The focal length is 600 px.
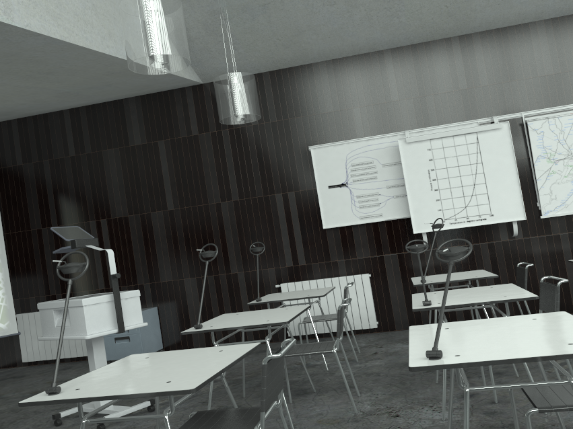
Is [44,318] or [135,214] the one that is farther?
[135,214]

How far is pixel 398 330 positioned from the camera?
6.83 m

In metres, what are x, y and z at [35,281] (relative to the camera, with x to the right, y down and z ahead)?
(-3.27, 0.87, 7.77)

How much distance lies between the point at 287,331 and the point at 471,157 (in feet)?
9.49

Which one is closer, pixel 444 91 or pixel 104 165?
pixel 444 91

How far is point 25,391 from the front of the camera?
19.8 ft

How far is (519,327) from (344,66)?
516 cm

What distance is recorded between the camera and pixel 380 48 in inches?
276

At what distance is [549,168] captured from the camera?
644cm

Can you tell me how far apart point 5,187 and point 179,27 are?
5480 millimetres

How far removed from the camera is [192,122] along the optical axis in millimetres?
7428

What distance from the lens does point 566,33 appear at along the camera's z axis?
6617mm

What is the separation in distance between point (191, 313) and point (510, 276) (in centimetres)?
376

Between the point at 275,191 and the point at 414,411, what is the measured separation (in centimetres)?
391

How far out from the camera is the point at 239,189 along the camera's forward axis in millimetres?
7252

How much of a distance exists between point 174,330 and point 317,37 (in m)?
3.90

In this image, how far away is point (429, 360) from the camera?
2026 mm

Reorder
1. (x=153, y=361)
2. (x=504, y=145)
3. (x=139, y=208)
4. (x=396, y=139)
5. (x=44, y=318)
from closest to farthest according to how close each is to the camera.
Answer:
1. (x=153, y=361)
2. (x=44, y=318)
3. (x=504, y=145)
4. (x=396, y=139)
5. (x=139, y=208)

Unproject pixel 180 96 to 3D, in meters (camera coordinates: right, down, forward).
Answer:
(-1.32, -1.48, 7.48)

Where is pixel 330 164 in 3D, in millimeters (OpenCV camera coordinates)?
(521, -587, 7003)

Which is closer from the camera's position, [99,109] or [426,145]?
[426,145]

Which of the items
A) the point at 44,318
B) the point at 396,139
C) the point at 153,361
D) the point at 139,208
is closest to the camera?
the point at 153,361

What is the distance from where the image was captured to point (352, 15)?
21.0ft
